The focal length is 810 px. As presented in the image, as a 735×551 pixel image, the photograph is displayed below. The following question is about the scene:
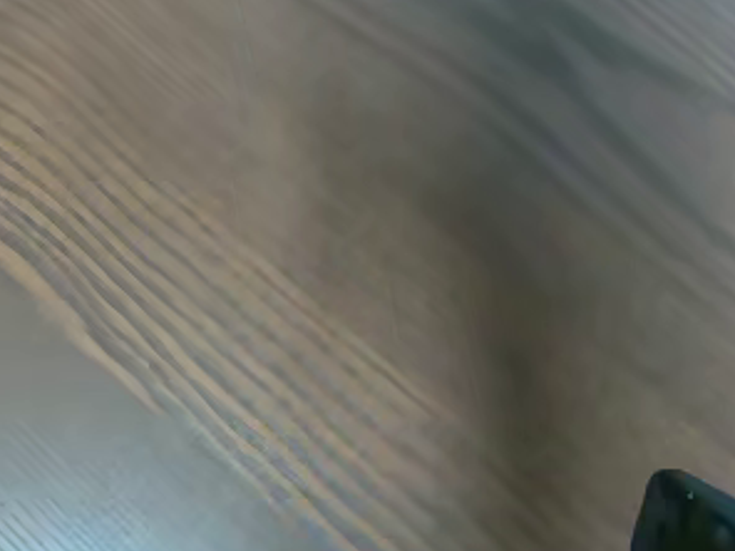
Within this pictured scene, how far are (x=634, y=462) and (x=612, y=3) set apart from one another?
223 mm

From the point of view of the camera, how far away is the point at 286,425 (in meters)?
0.351

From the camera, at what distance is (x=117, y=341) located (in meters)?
0.346

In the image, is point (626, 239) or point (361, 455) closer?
point (361, 455)

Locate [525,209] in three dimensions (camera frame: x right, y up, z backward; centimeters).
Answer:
(7.1, 3.1, -39.1)

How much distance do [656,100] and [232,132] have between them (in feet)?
0.678

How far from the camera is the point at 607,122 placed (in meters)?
0.407

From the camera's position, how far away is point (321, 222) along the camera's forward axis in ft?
1.224

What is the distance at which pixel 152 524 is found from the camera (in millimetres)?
332

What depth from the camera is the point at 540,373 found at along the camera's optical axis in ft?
1.229

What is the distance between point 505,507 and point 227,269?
0.156 metres

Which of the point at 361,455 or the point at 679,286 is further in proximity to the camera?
the point at 679,286

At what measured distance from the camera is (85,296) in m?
0.347

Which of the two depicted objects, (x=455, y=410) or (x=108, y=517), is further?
(x=455, y=410)

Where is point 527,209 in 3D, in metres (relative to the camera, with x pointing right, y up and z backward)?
(0.072, 0.031, -0.391)

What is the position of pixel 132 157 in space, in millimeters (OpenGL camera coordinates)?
(-110, 55, -365)

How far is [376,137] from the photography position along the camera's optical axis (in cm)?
38.7

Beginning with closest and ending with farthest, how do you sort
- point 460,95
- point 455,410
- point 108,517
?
point 108,517 < point 455,410 < point 460,95

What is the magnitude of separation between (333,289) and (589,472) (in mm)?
134

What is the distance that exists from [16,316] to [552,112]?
0.884 ft

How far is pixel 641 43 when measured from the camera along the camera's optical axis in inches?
16.53

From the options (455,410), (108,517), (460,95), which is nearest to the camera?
(108,517)

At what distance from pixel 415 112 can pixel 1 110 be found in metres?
0.199
